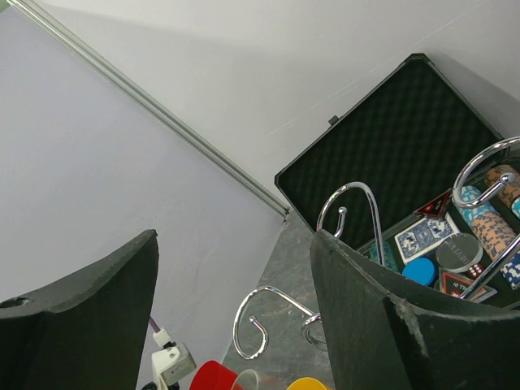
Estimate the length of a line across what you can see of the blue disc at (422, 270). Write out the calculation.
Actual size: about 4.1 cm
Opposite edges: (408, 264), (435, 276)
Size in the image = sqrt((435 - 408)^2 + (276 - 264)^2) = 30 px
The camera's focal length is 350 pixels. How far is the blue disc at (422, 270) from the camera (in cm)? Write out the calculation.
Distance = focal length * actual size / size in the image = 350 * 4.1 / 30 = 47.8 cm
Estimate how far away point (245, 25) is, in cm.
66.8
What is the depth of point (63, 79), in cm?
89.6
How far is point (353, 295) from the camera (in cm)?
9.4
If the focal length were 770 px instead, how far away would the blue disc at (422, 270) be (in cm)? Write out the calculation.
Distance = focal length * actual size / size in the image = 770 * 4.1 / 30 = 105.2 cm
